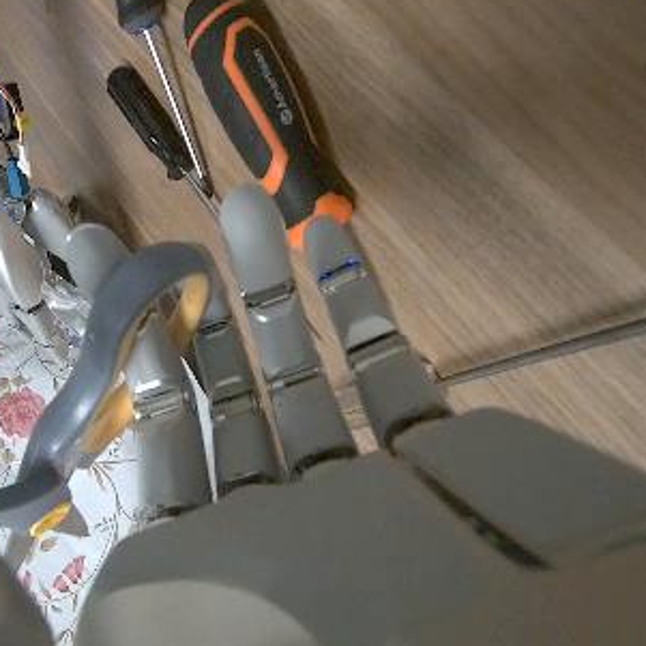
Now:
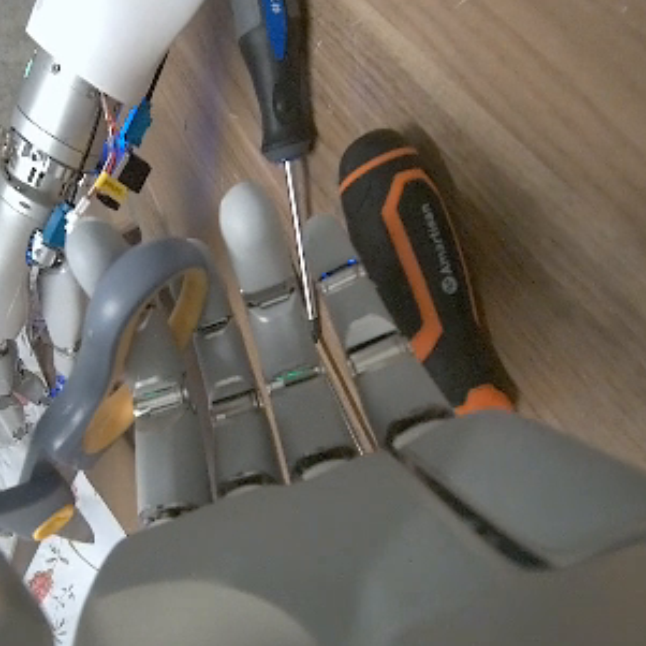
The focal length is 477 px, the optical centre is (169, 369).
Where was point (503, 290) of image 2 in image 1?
[330, 110]
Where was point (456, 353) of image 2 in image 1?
[302, 173]
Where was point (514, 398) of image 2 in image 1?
[353, 201]
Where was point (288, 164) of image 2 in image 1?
[147, 32]
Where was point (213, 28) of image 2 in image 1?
out of view
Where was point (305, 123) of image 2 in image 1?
out of view
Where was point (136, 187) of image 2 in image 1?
[14, 89]
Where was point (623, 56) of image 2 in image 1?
out of view
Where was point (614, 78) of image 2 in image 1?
out of view
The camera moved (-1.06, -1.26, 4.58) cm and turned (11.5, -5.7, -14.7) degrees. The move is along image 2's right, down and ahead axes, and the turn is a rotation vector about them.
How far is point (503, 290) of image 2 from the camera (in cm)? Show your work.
Same point in image 1: (330, 110)
Lens distortion: small, but non-square pixels can throw off triangulation
Depth by eye ≈ 18.5 cm
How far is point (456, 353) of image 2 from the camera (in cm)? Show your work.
Same point in image 1: (302, 173)
Lens distortion: small, but non-square pixels can throw off triangulation
Depth by eye ≈ 18.3 cm
